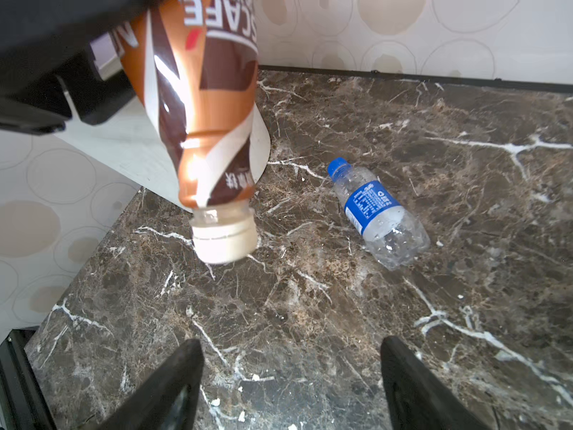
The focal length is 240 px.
Input: Need the camera-distance difference: the spot at pixel column 466, row 89 minus the spot at pixel column 333, row 333. No need to be exact.
Output: Approx. 67 mm.
Input: Where along the depth axis is the spot at pixel column 337, row 297, counting from the camera? No need to be exact.
Output: Approx. 296 mm.
Input: Could you tell me how far apart the spot at pixel column 333, row 333 and the spot at pixel column 443, row 255 really are? No need to be exact.
Output: Approx. 151 mm.
